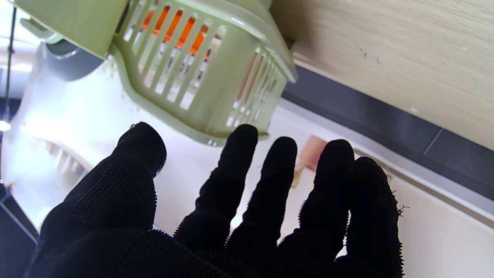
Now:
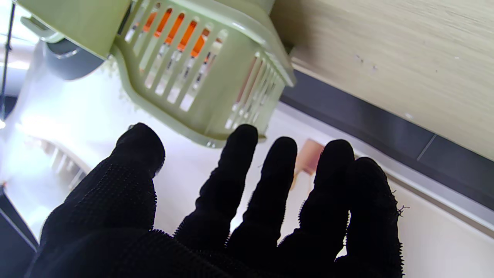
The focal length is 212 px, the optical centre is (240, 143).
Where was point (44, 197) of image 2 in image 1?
[49, 197]
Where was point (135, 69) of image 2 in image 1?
[134, 68]
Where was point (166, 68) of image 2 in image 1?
[167, 67]
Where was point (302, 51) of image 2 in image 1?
[304, 46]
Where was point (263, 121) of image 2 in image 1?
[265, 118]
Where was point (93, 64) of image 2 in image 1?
[93, 64]
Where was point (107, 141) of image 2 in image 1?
[111, 141]
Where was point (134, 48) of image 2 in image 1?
[133, 47]
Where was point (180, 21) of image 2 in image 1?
[178, 17]
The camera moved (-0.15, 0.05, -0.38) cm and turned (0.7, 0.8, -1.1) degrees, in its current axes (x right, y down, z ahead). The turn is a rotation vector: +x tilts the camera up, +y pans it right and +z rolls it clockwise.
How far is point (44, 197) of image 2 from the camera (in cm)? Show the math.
Same point in image 1: (49, 197)
Lens distortion: small
Corrected for the turn = (49, 197) rotated by (-0.7, -0.8, 1.1) degrees = (42, 197)
Shift in x = 42 - 44 = -2 px, too small to triangulate
Depth by eye: about 99.9 cm
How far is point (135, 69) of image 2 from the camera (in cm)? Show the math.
Same point in image 1: (134, 68)
Lens distortion: small
Corrected for the turn = (134, 68) rotated by (-0.7, -0.8, 1.1) degrees = (132, 68)
Shift in x = 132 - 135 = -3 px, too small to triangulate
Depth by eye: about 26.2 cm
